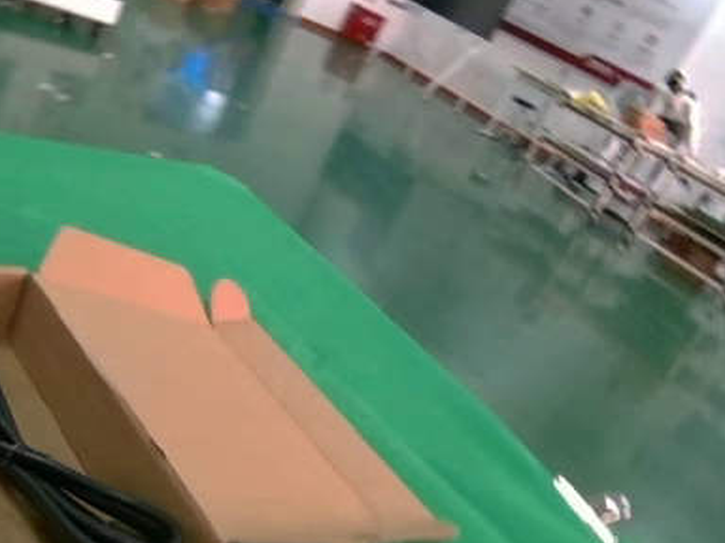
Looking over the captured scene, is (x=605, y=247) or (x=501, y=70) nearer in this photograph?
(x=605, y=247)

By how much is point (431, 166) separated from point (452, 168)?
195 millimetres

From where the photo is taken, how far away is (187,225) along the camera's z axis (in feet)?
2.533

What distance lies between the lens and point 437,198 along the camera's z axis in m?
3.972

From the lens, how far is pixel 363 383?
64.8 centimetres

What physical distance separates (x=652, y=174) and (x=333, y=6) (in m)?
3.078

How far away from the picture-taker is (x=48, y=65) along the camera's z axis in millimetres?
3450

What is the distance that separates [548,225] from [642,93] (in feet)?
5.511

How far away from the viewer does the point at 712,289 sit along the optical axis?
4.491m

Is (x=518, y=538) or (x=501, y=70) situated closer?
(x=518, y=538)

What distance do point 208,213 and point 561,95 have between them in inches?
196.78

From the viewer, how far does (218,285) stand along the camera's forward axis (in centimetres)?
63.5

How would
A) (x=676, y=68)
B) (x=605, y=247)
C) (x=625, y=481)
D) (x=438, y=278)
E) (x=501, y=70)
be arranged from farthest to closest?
(x=501, y=70) > (x=676, y=68) > (x=605, y=247) > (x=438, y=278) > (x=625, y=481)

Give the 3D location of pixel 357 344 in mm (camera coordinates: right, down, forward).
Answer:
(-4, 70, 708)

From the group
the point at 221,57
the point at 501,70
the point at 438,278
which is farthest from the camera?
the point at 501,70

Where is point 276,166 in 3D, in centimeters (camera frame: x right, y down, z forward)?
(-39.6, -48.2, 342.6)

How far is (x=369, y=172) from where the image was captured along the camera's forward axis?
12.850 feet

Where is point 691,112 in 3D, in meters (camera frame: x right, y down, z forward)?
(2.120, -1.027, 4.744)

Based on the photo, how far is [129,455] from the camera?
0.403m

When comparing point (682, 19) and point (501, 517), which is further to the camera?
point (682, 19)

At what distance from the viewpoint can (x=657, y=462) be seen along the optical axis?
235.7 cm

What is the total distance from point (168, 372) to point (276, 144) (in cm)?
333.6

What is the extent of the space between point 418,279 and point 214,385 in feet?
7.943
